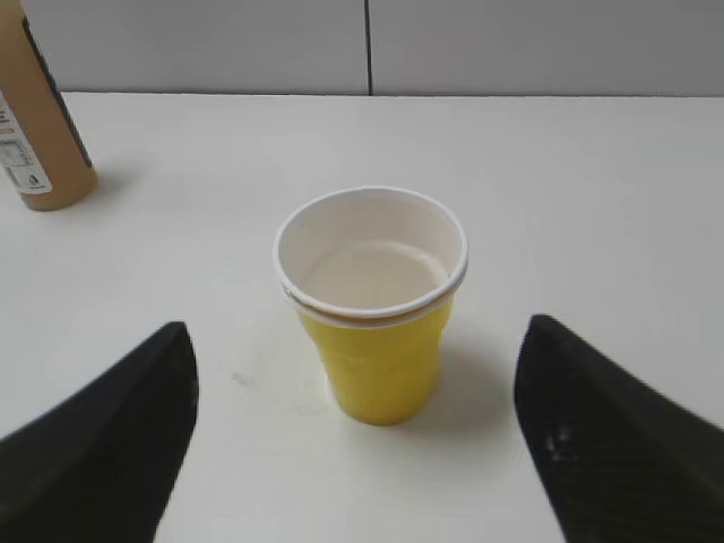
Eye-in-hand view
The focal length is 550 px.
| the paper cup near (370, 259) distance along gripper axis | 11.5 centimetres |
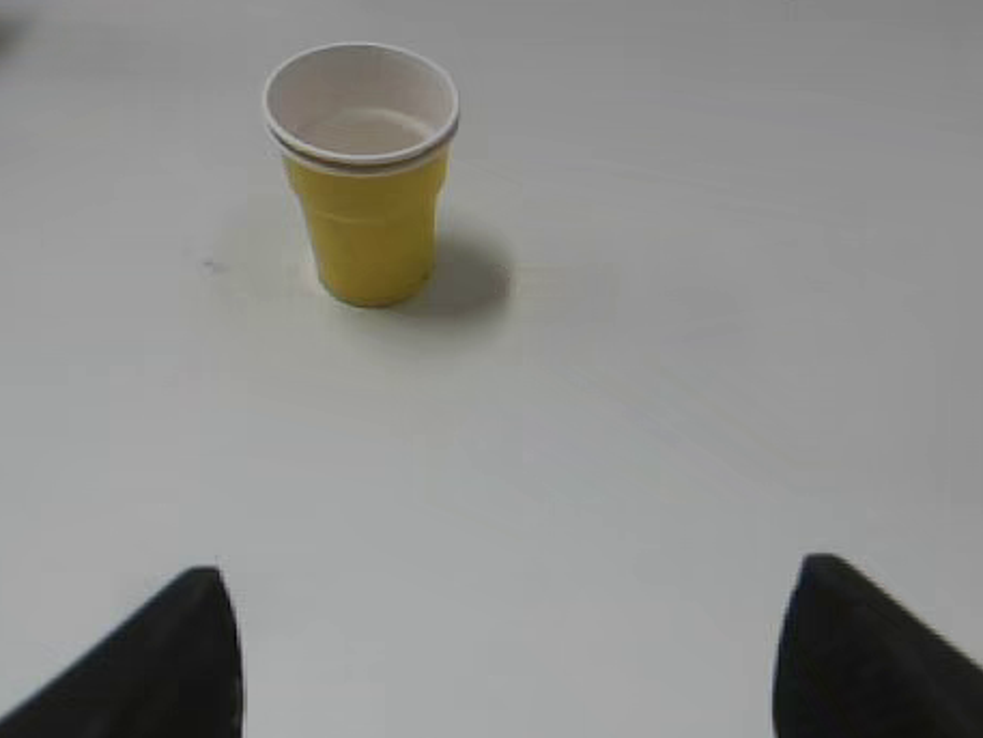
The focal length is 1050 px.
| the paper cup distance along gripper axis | 33.2 centimetres |
